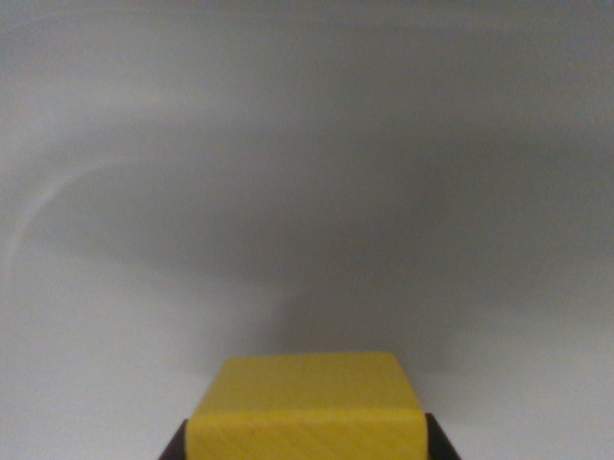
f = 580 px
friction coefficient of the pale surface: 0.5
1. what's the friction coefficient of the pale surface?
0.5
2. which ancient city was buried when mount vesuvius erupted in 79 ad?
pompeii (herculaneum was buried too)
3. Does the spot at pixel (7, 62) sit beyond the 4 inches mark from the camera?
yes
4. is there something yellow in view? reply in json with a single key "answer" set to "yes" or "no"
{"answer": "yes"}
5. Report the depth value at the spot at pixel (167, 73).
6.4 inches
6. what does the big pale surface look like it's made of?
smooth plastic or metal
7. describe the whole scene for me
a smooth, pale grey surface fills most of the view, with a faint curved edge on the left and a soft shadow across the middle. a blocky yellow object sits at the bottom, with dark bits on either side of it.
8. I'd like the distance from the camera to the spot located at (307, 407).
4.5 inches
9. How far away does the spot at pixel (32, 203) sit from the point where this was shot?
6.5 inches
